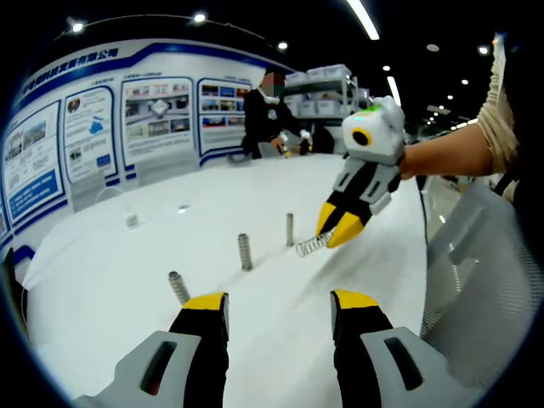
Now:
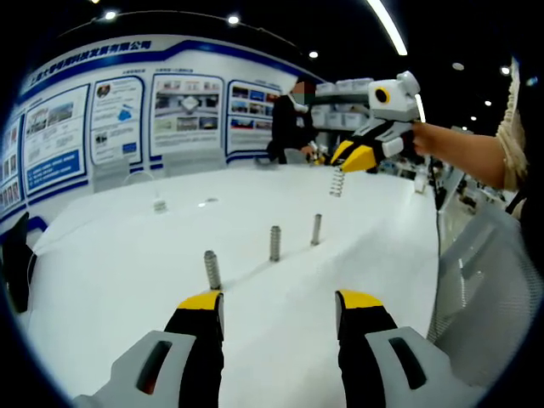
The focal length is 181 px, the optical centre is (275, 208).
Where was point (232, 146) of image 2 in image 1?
[206, 146]
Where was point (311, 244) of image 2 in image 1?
[286, 245]
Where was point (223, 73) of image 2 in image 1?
[191, 73]
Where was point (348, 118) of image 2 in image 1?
[321, 106]
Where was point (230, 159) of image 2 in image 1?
[205, 159]
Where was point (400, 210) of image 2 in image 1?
hidden
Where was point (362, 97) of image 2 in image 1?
[334, 84]
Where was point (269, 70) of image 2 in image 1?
[237, 65]
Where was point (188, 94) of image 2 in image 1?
[157, 98]
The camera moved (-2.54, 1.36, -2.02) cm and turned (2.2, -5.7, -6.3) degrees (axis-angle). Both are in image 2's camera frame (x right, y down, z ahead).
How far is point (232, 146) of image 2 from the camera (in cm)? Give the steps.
In image 1: (206, 146)
Lens distortion: too large to triangulate
Estimated depth ≈ 231.7 cm
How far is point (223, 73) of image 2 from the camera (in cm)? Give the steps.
In image 1: (191, 73)
Lens distortion: too large to triangulate
Estimated depth ≈ 182.5 cm
